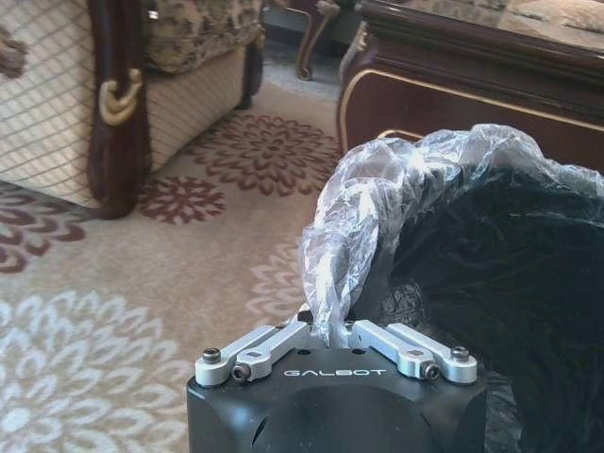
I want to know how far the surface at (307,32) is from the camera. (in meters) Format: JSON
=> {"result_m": 1.838}
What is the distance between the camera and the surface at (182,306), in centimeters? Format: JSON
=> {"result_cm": 68.3}
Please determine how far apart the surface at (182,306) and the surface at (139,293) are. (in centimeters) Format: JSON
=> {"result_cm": 8.6}
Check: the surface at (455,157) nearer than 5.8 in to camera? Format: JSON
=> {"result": false}
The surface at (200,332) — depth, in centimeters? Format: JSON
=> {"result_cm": 64.6}
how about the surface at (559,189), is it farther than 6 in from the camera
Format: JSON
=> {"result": true}
